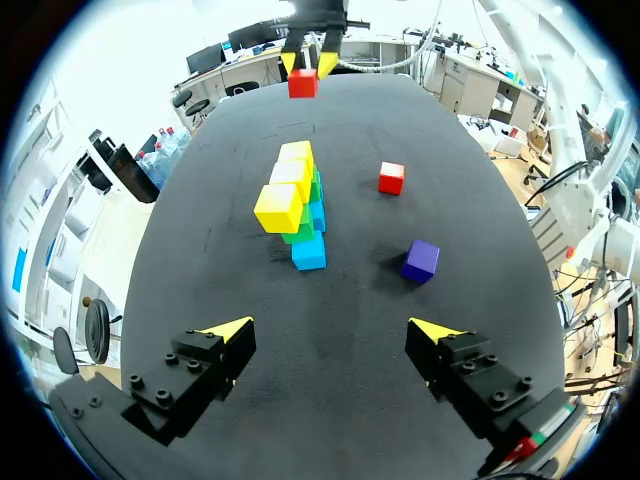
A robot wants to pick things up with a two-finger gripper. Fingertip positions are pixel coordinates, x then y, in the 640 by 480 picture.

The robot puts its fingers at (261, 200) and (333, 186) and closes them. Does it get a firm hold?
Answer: Yes

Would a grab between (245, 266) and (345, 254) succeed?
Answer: No

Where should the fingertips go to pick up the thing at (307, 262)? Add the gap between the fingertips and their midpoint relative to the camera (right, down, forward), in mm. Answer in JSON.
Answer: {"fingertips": [[250, 213], [336, 199]], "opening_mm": 86, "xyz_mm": [-36, -36, 195]}

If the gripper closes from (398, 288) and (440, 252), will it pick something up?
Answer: Yes

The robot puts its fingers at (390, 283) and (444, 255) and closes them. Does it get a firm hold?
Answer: Yes

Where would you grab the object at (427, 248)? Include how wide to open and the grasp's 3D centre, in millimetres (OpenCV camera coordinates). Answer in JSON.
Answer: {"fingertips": [[395, 256], [439, 273]], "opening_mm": 53, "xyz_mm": [93, 22, 210]}

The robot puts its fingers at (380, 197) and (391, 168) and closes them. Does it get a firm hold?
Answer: Yes

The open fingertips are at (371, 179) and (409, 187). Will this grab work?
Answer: Yes

